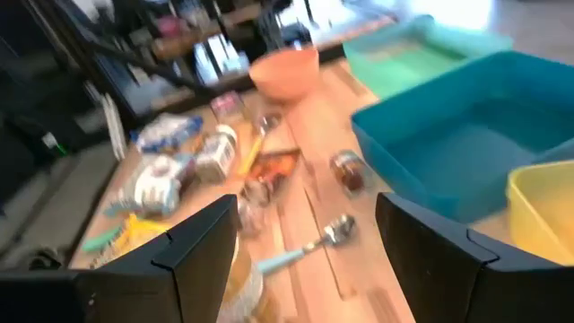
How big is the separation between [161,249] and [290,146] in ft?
1.423

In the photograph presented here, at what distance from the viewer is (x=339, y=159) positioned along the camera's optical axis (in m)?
0.375

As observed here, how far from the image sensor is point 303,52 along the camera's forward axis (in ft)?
2.074

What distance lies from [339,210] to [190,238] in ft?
1.003

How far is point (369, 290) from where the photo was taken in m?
0.276

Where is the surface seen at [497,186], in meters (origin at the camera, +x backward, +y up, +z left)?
(-0.262, -0.024, -0.191)

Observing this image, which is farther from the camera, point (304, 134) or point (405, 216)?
point (304, 134)

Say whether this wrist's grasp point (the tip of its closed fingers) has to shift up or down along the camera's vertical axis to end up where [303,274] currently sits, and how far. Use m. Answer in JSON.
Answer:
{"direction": "down", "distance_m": 0.103}

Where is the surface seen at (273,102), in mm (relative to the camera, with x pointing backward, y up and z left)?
(-644, 125, 28)

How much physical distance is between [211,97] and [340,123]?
0.373 m

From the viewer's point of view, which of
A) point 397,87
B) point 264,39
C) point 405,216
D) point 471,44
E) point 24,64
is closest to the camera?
point 405,216

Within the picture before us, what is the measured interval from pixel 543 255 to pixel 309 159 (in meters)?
0.292

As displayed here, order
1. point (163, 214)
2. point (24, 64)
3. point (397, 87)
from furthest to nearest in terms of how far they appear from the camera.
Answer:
point (24, 64) → point (397, 87) → point (163, 214)

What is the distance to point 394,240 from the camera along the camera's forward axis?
92mm

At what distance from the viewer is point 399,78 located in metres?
0.561

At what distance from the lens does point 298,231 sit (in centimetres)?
35.3

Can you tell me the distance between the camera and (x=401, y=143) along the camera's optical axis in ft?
1.380

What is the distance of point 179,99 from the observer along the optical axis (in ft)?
2.581

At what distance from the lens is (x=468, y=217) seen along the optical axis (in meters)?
0.280

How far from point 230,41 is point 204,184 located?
37.2 cm

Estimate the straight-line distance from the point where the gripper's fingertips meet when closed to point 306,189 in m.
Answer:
0.298

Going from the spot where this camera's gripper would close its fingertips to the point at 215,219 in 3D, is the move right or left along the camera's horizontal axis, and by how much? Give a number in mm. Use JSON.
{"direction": "left", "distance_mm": 30}

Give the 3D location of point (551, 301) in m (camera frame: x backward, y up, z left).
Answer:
(-0.044, -0.022, -0.041)

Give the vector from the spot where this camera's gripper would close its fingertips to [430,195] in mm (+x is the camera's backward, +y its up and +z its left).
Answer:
(-157, -14, -121)

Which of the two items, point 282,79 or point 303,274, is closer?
point 303,274

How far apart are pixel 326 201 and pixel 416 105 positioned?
191mm
